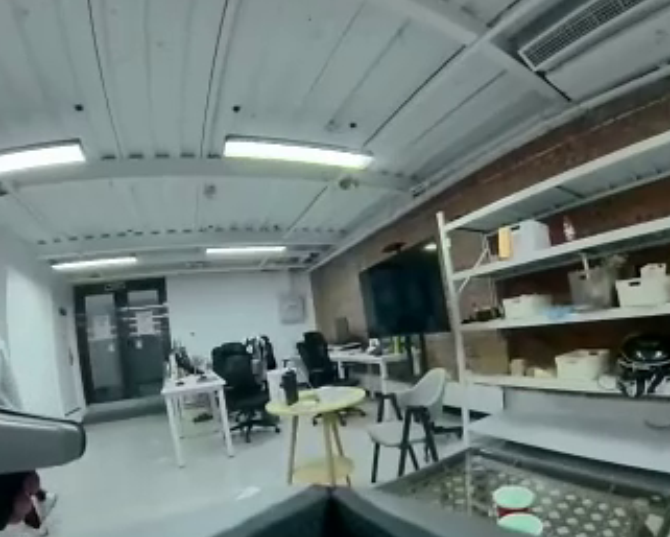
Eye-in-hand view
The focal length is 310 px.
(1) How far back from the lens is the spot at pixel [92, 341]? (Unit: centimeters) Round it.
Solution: Roughly 481 cm.
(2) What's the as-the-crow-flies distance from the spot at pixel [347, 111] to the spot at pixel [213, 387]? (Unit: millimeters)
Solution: Roughly 2728 mm.
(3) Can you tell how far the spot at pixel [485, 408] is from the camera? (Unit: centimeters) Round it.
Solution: Roughly 275 cm.
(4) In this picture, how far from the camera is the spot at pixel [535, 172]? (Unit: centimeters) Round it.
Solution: Roughly 250 cm.
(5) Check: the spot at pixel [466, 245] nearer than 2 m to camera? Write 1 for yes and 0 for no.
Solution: 0
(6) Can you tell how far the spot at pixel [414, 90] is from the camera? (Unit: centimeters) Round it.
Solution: Roughly 240 cm.
